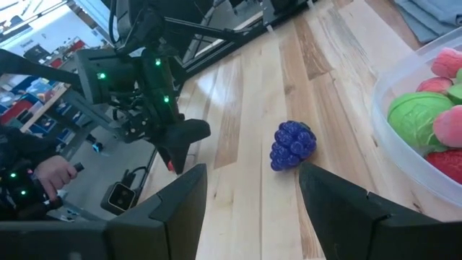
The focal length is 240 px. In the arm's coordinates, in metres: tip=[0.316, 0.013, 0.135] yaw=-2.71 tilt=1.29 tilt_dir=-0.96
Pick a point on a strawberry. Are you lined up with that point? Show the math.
Strawberry: at (446, 159)
Where the gripper would land, going straight down: below the image
Offset right in the image: about 0.103 m
Offset up in the image: about 0.045 m
Image right, in the arm's axes = (cos(yaw), sin(yaw)) = (cos(-2.71), sin(-2.71)) = (-0.908, -0.418)
Image up, in the arm's axes = (-sin(yaw), cos(yaw)) = (0.418, -0.908)
Move = offset right * image right + offset up * image up = 0.103 * (-0.908, -0.418) + 0.045 * (0.418, -0.908) = (-0.075, -0.084) m
Goal = tip + move = (0.316, 0.013) + (-0.075, -0.084) = (0.241, -0.071) m
Distance to move = sqrt((-0.075)^2 + (-0.084)^2) = 0.113 m
Lined up (within 0.02 m)? 0.113 >= 0.02, so no
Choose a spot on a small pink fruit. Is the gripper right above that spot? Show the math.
Small pink fruit: at (448, 121)
Where the gripper would land, going straight down: below the image
Offset right in the image: about 0.113 m
Offset up in the image: about 0.059 m
Image right, in the arm's axes = (cos(yaw), sin(yaw)) = (cos(-2.71), sin(-2.71)) = (-0.908, -0.418)
Image up, in the arm's axes = (-sin(yaw), cos(yaw)) = (0.418, -0.908)
Move = offset right * image right + offset up * image up = 0.113 * (-0.908, -0.418) + 0.059 * (0.418, -0.908) = (-0.078, -0.101) m
Goal = tip + move = (0.316, 0.013) + (-0.078, -0.101) = (0.238, -0.088) m
Distance to move = sqrt((-0.078)^2 + (-0.101)^2) = 0.128 m
Lined up (within 0.02 m)? 0.128 >= 0.02, so no
